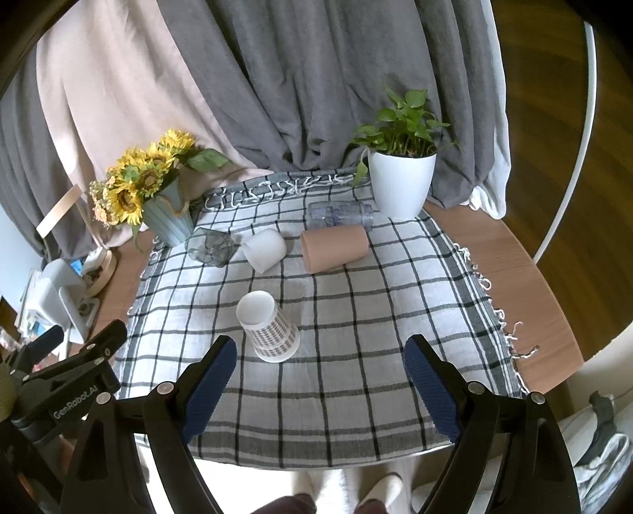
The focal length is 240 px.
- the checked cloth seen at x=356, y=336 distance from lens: 34 cm
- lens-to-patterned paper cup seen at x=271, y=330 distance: 28 cm
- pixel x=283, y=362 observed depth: 33 cm
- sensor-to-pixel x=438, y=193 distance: 51 cm
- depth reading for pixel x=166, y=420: 5 cm
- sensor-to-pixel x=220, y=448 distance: 24 cm
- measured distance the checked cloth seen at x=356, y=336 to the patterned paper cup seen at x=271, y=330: 13 cm
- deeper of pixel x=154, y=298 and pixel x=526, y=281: Pixel x=154, y=298
